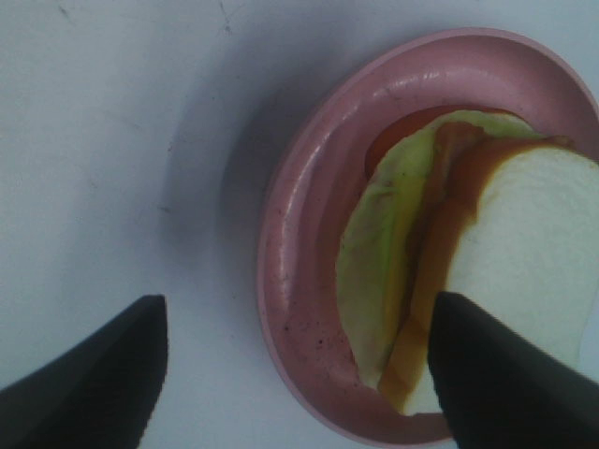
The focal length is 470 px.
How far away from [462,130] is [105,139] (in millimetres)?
150

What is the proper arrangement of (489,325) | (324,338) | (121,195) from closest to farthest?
(489,325), (121,195), (324,338)

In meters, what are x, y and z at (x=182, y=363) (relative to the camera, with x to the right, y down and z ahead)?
(-0.054, 0.072, 0.216)

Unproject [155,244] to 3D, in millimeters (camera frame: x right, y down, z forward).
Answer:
(-61, 16, 200)

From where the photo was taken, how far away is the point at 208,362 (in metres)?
0.22

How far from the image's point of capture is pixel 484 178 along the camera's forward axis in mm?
199

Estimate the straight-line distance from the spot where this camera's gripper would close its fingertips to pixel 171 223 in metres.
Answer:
0.10

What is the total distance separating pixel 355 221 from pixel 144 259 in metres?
0.09

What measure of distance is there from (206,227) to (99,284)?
4.9 centimetres

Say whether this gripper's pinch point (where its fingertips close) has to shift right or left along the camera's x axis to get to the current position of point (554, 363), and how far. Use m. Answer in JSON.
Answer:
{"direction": "right", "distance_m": 0.045}

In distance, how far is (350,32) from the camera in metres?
0.21

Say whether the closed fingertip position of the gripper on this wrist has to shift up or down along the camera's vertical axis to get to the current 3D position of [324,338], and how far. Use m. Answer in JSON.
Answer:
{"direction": "down", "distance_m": 0.036}

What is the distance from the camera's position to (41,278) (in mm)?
186

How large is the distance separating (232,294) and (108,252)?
0.191 ft

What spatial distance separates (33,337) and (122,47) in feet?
0.39

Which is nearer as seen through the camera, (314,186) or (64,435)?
(64,435)

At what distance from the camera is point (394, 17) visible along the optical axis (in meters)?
0.22

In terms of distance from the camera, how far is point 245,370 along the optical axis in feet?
0.76

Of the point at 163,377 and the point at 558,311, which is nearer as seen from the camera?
the point at 163,377

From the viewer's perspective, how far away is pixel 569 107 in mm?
248

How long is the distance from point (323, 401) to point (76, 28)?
192mm

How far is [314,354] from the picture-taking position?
9.44 inches

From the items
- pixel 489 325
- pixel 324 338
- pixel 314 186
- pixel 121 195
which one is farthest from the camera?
pixel 324 338

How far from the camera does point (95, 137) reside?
182 mm

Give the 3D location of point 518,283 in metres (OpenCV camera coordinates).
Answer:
(0.101, 0.035, 0.218)

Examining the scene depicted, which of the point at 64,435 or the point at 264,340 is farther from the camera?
the point at 264,340

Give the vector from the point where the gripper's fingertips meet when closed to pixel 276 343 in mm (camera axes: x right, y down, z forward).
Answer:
(-11, 31, 95)
